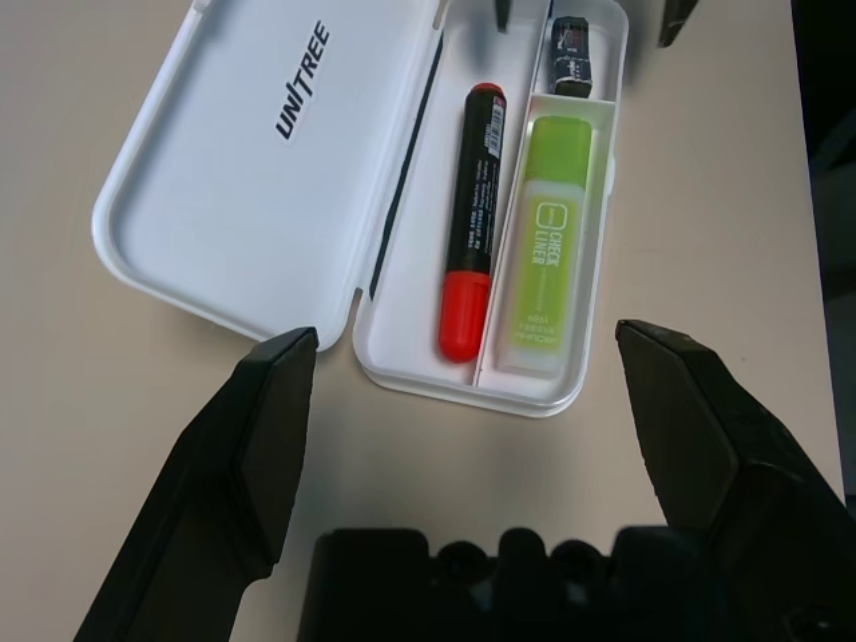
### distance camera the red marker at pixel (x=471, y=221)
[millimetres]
208

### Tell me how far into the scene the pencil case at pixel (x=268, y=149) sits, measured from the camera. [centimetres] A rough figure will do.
18

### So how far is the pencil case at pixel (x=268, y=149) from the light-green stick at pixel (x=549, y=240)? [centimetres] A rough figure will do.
11

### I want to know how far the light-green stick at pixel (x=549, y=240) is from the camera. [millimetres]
206

